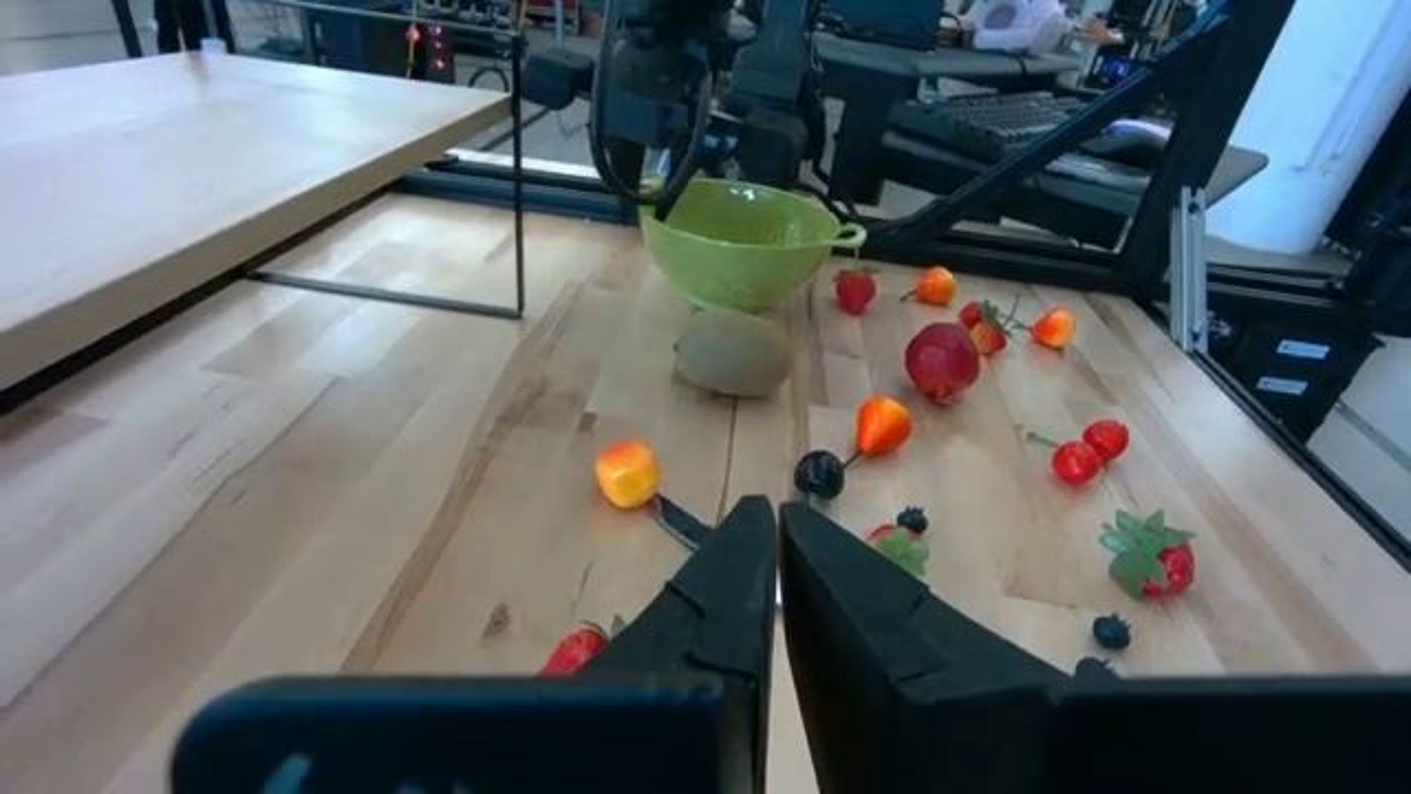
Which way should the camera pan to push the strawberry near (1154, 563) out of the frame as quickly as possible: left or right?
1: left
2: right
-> 1
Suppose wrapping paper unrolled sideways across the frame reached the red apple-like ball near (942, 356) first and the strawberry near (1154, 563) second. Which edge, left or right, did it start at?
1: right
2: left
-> 2
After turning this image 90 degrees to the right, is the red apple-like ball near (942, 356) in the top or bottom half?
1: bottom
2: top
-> 1
